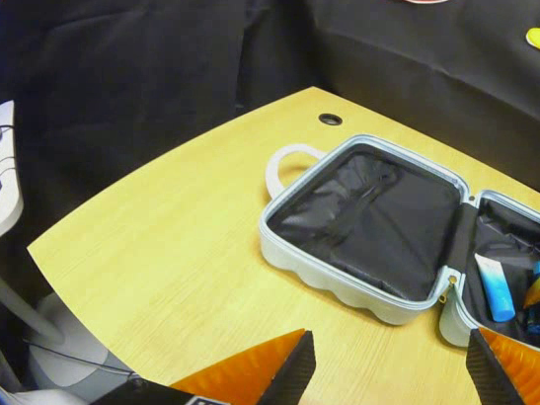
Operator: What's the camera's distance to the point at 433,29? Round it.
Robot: It's 49 cm away.
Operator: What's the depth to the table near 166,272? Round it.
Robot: The depth is 33 cm.
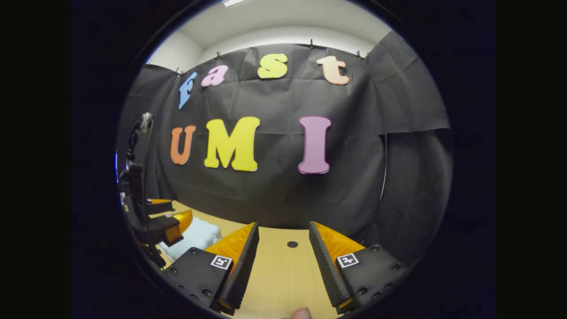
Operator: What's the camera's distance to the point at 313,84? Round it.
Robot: It's 65 cm away.
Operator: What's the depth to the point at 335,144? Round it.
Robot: The depth is 68 cm.
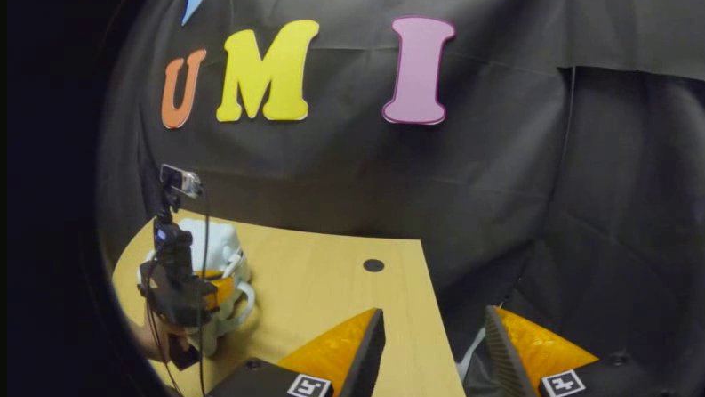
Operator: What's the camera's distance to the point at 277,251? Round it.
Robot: It's 80 cm away.
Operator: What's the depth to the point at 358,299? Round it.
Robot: The depth is 63 cm.
